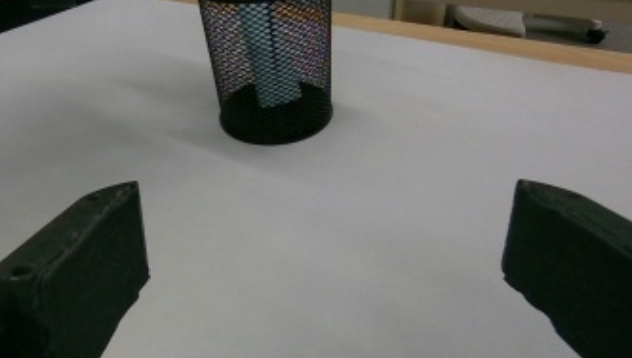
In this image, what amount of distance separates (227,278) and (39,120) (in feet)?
0.76

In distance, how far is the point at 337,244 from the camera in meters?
0.21

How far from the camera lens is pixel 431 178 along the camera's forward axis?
0.25m

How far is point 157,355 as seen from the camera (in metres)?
0.17

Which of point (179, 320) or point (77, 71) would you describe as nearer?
point (179, 320)

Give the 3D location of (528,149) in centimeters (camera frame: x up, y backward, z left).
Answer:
(1.8, -26.6, -13.2)

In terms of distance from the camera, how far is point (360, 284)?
7.53 inches

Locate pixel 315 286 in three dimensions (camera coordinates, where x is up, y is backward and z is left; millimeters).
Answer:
(-49, -191, 1)

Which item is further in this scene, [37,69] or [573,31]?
[573,31]

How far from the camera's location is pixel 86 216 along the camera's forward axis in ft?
0.24

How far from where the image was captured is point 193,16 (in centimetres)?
49.1

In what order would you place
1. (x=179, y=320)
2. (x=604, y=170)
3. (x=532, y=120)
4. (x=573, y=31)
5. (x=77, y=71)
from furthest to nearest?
(x=573, y=31), (x=77, y=71), (x=532, y=120), (x=604, y=170), (x=179, y=320)

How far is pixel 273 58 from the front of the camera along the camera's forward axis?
241 mm

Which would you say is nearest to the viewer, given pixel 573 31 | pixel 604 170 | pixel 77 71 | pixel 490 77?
pixel 604 170

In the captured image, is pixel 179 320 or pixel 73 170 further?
pixel 73 170

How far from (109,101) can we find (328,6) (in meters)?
0.20

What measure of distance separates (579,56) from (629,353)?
41.5cm

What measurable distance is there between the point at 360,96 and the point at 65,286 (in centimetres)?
28.3

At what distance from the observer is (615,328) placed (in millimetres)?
72

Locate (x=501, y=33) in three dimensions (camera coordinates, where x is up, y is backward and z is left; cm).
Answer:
(61.6, -178.5, -78.0)

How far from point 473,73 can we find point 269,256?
0.792ft

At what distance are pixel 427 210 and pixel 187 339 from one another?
136mm

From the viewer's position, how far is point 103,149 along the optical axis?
0.918 feet
